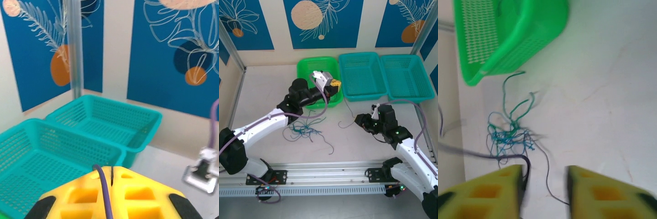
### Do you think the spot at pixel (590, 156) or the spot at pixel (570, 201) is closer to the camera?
spot at pixel (570, 201)

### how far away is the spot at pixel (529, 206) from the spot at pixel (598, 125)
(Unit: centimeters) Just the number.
24.2

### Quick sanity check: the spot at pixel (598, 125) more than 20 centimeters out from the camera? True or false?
True.

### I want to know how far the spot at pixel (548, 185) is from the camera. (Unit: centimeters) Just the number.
31.7

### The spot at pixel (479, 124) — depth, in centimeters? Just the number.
56.8

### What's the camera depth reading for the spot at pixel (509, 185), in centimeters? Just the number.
6.9

